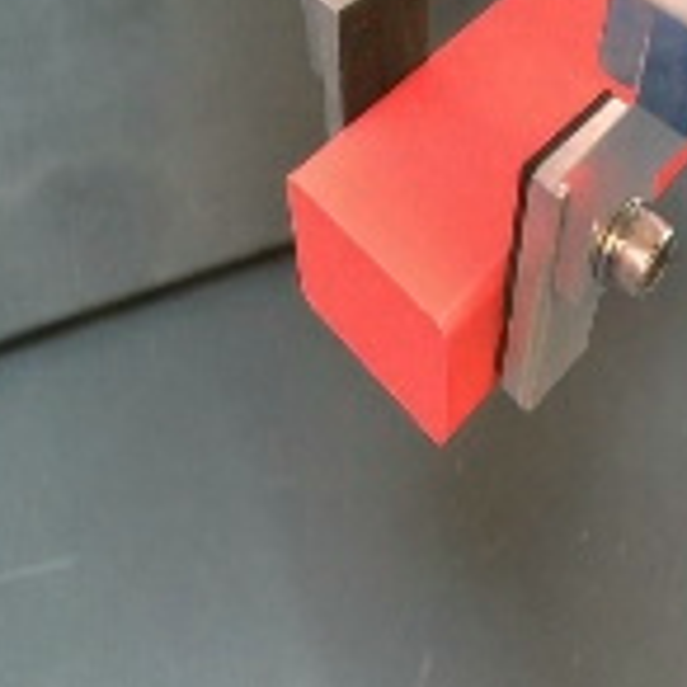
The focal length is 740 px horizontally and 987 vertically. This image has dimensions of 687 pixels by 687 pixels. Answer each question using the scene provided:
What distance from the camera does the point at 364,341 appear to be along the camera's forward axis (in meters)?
0.139

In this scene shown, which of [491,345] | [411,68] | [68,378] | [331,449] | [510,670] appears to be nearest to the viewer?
[491,345]

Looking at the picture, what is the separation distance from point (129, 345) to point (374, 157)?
0.160 meters

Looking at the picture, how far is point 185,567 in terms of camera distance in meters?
0.228

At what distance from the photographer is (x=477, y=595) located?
0.710 ft

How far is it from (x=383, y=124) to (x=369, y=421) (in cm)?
11.9

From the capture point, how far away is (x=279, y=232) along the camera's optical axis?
11.03 inches

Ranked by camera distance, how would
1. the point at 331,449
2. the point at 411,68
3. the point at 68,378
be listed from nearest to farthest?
the point at 411,68 → the point at 331,449 → the point at 68,378

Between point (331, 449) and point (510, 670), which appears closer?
point (510, 670)

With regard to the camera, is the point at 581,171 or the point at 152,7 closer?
the point at 581,171

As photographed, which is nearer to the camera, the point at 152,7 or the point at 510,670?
the point at 510,670

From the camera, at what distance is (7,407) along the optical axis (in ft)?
0.861

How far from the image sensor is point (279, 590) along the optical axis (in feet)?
0.729

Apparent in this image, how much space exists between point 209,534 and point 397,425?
0.067 m

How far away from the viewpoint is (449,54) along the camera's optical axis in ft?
0.493

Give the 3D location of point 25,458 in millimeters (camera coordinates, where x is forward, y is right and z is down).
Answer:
(251, -105, 29)

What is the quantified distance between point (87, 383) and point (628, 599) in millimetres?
189

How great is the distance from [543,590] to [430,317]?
0.123m

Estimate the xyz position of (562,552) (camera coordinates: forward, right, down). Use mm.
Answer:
(221, 68, 49)

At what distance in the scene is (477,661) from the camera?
20.7cm

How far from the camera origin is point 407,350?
12.8cm

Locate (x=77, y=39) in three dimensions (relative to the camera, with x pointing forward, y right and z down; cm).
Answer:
(26.0, -8.8, -7.6)

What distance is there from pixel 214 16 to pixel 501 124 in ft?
0.517
